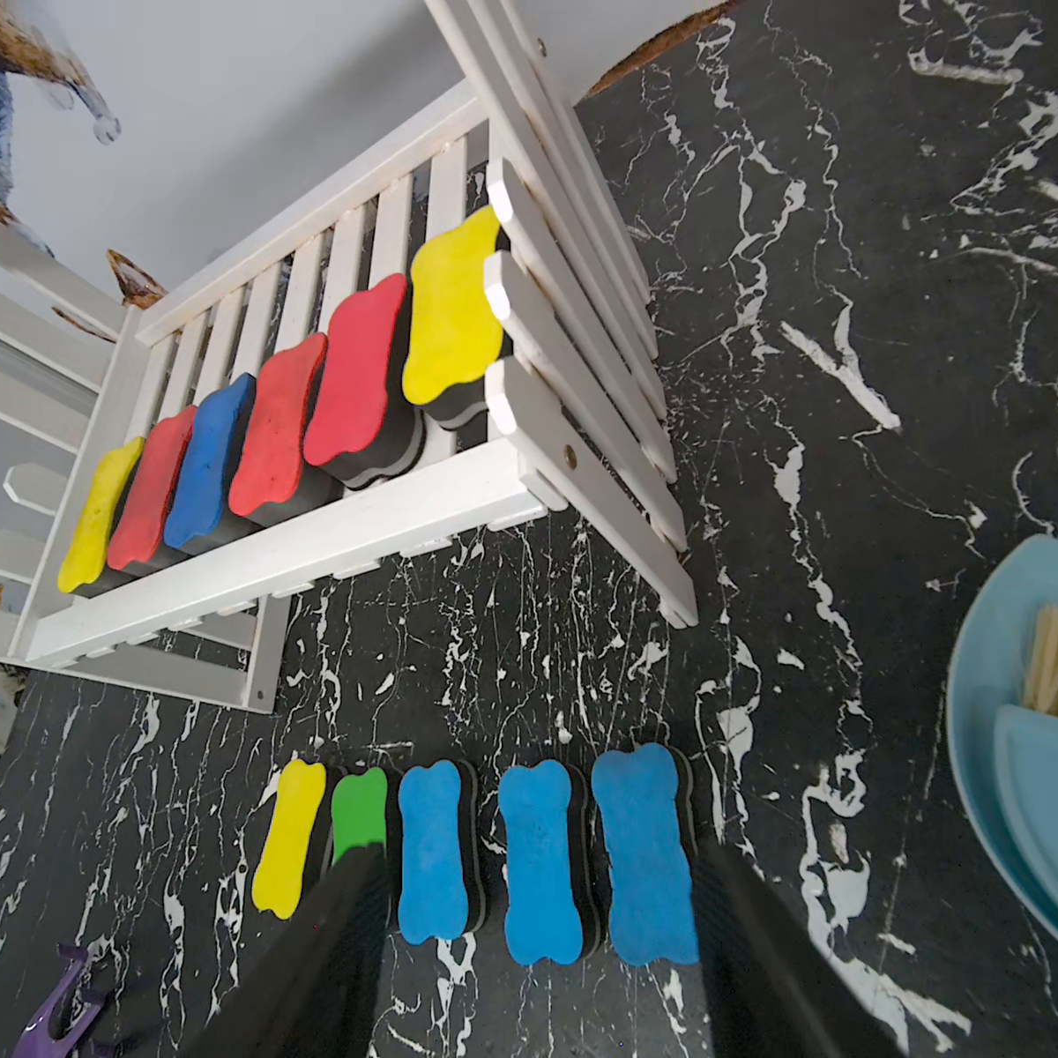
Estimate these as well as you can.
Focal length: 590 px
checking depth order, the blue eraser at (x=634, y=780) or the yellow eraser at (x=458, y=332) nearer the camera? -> The yellow eraser
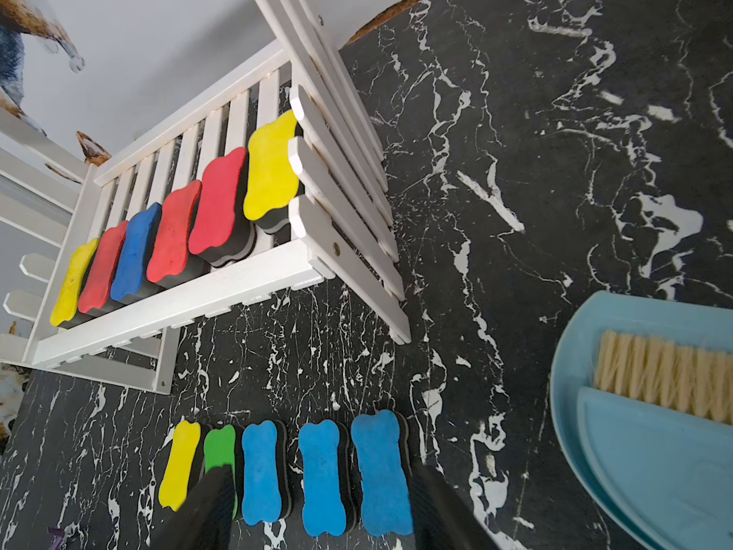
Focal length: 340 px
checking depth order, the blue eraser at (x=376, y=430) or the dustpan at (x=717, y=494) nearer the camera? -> The dustpan
